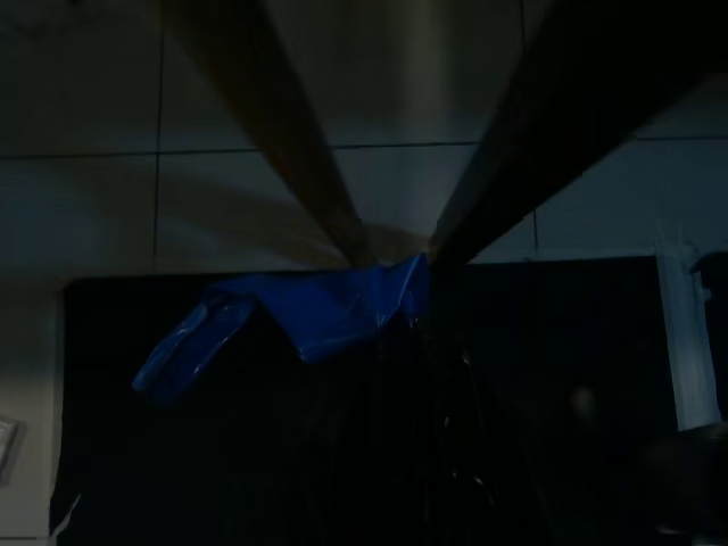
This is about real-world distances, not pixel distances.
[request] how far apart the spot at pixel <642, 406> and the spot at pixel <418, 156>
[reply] ~0.491 metres.
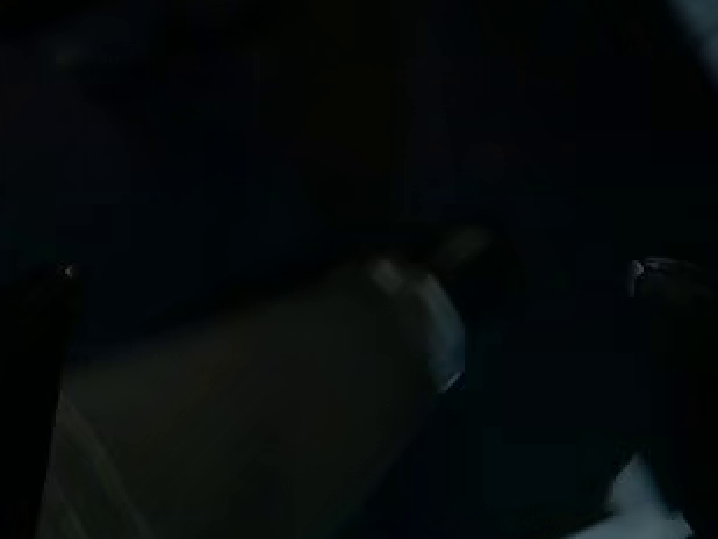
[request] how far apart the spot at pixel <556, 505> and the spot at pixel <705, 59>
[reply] ~0.334 metres.
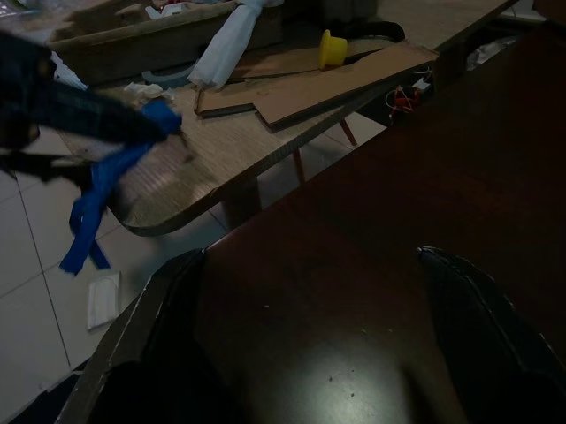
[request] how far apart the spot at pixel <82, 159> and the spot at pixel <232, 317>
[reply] ~0.146 metres.
